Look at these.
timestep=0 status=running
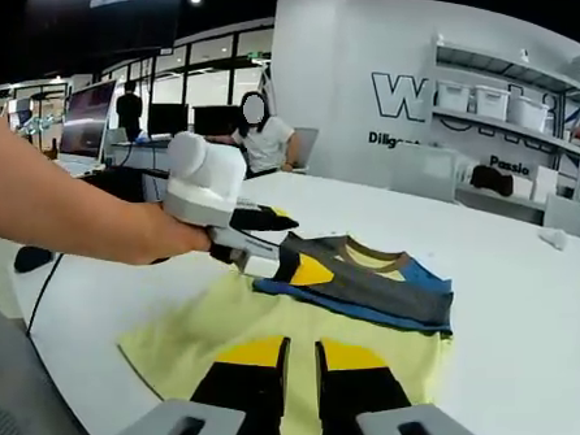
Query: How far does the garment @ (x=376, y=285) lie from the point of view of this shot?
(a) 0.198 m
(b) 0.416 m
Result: b
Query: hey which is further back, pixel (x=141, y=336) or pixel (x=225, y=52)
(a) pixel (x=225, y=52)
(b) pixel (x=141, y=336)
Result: a
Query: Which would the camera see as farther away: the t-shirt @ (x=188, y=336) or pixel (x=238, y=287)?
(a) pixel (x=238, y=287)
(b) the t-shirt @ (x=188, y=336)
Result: a
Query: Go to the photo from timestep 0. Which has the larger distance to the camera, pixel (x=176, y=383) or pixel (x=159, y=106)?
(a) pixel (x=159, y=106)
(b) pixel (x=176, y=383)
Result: a
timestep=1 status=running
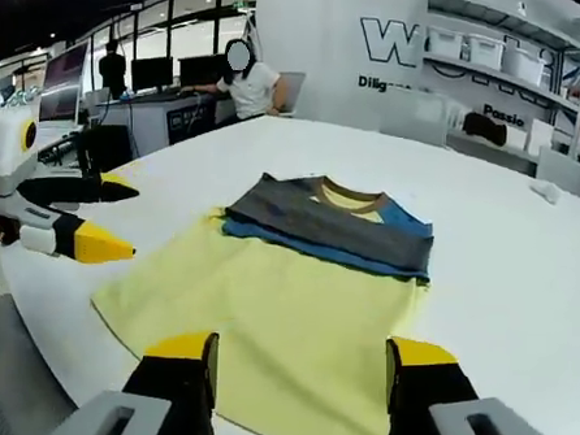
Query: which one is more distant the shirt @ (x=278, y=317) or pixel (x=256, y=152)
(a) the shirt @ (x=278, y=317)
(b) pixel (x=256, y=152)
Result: b
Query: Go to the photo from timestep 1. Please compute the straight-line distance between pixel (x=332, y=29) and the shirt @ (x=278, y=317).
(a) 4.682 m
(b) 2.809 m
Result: b
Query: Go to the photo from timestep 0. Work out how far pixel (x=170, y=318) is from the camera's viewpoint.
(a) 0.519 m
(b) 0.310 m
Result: b
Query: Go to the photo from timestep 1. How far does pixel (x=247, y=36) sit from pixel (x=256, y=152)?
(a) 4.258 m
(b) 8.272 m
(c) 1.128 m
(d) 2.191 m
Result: d
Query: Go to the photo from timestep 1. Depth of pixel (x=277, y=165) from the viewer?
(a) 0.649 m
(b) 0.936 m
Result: a
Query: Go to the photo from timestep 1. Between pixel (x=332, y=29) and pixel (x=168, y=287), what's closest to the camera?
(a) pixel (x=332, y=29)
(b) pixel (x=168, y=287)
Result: b
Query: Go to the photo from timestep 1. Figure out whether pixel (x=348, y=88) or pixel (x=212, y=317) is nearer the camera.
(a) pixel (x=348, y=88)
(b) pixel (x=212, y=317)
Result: b
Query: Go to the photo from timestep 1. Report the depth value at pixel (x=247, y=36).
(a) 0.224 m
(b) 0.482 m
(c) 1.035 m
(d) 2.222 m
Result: d
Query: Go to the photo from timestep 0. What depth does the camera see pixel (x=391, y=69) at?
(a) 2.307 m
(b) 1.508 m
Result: a
